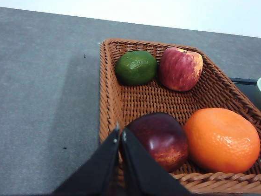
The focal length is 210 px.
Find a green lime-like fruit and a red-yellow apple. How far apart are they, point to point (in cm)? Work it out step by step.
Green lime-like fruit: pixel (136, 67), depth ~ 33.6 cm
Red-yellow apple: pixel (181, 69), depth ~ 33.3 cm
Difference across the image ~ 7.0 cm
Depth difference = 33.6 - 33.3 = 0.3 cm
Total distance = sqrt(difference across the image**2 + depth difference**2) = sqrt(7.0**2 + 0.3**2) = 7.0 cm
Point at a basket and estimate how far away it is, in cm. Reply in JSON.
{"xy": [154, 103], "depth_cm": 33.6}
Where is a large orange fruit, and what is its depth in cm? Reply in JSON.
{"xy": [222, 139], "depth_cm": 20.8}
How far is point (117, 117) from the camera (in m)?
0.24
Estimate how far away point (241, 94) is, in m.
0.29
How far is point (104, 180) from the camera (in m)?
0.07
